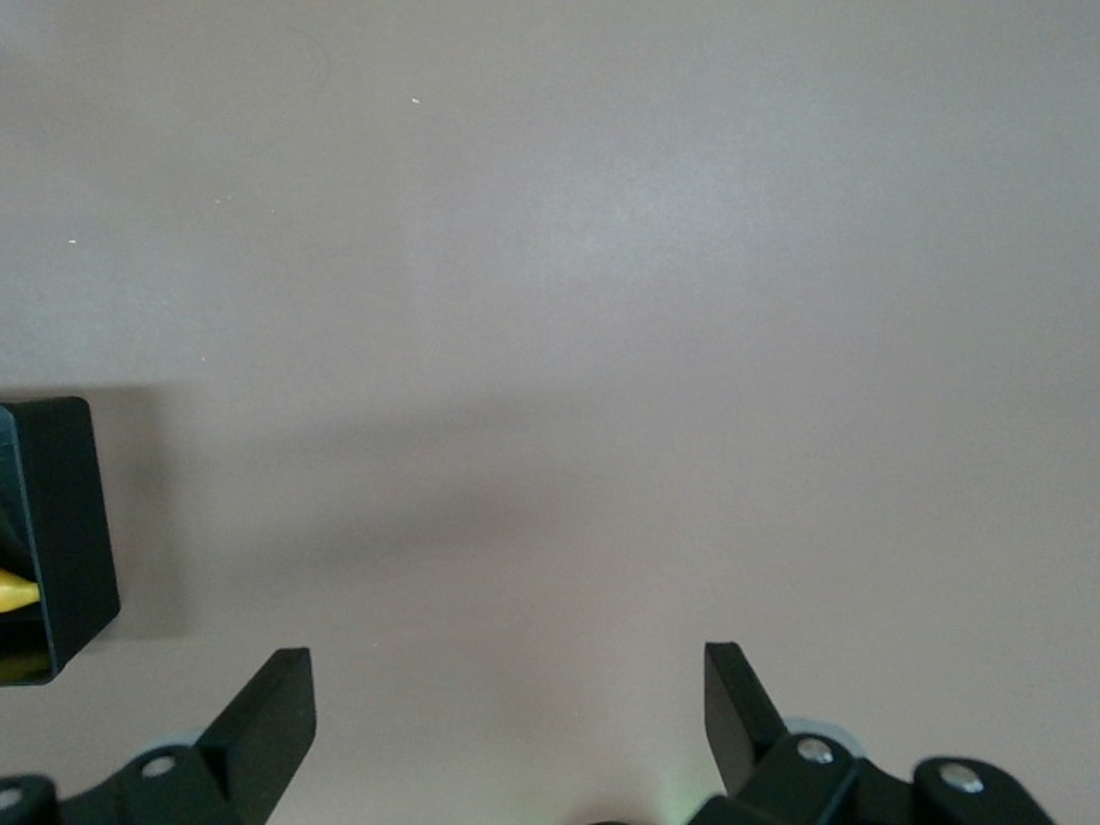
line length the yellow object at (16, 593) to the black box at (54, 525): 12.3cm
